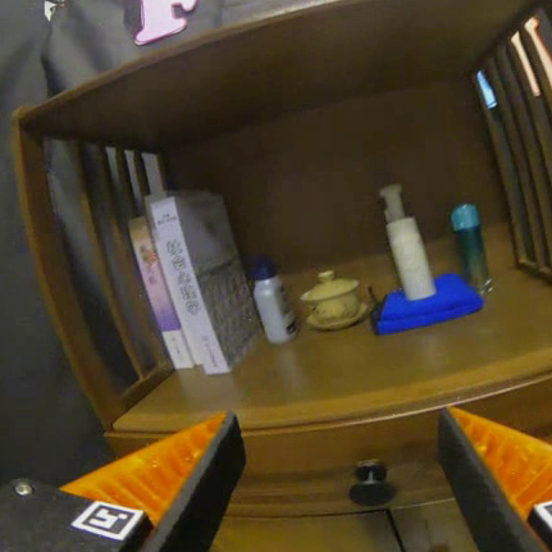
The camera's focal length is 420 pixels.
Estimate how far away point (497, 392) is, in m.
0.303
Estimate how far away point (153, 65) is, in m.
0.317
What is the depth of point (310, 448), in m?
0.321
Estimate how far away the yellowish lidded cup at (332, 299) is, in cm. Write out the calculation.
Real span ≈ 8.8 cm
Opposite edges: (304, 305), (368, 293)
Apparent span = sqrt((368 - 304)^2 + (305 - 293)^2) = 65 px
Distance = focal length * real span / apparent span = 420 * 8.8 / 65 = 56.9 cm
